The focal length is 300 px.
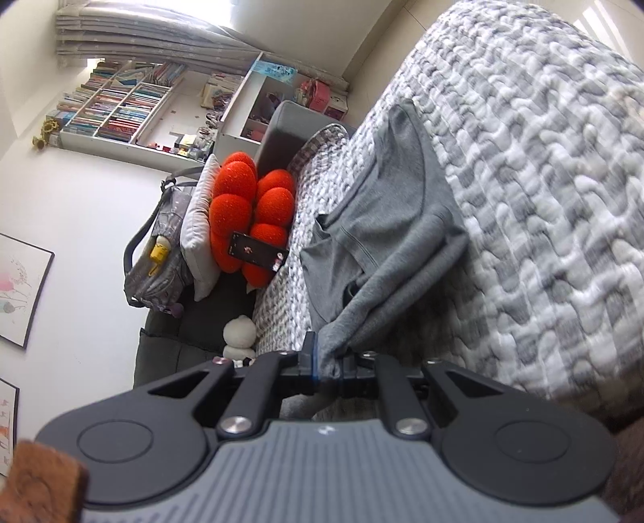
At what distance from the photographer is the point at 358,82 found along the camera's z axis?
1808 millimetres

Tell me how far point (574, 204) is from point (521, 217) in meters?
0.043

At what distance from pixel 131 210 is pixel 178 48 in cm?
127.4

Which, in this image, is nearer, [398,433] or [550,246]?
[398,433]

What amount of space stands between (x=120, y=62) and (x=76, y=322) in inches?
75.65

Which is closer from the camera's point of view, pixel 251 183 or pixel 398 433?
pixel 398 433

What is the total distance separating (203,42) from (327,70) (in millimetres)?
947

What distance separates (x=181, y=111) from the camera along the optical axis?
5.701 ft

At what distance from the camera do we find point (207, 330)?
3.162 ft

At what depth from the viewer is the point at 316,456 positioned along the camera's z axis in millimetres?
48

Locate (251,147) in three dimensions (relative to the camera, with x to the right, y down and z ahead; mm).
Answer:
(-355, -588, 1360)

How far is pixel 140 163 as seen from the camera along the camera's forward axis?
139.2cm

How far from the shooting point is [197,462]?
0.141ft

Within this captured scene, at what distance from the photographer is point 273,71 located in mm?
1579

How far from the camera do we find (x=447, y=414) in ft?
0.207

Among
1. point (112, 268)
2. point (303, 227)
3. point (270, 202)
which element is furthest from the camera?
point (112, 268)

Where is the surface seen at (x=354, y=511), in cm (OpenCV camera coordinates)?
(0.5, 3.8, 3.5)
